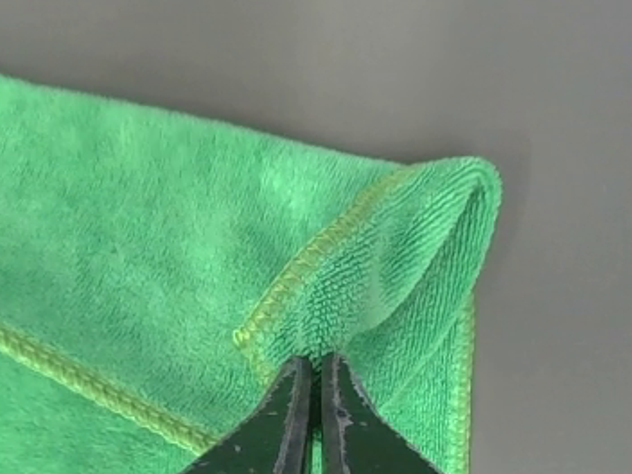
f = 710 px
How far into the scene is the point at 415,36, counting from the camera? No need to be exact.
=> 8 inches.
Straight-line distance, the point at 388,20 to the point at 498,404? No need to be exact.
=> 5 inches.
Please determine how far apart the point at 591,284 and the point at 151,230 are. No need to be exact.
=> 5 inches.
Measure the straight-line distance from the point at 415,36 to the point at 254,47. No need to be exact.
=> 2 inches.
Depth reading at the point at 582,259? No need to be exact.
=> 8 inches.
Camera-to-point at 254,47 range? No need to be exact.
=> 8 inches.
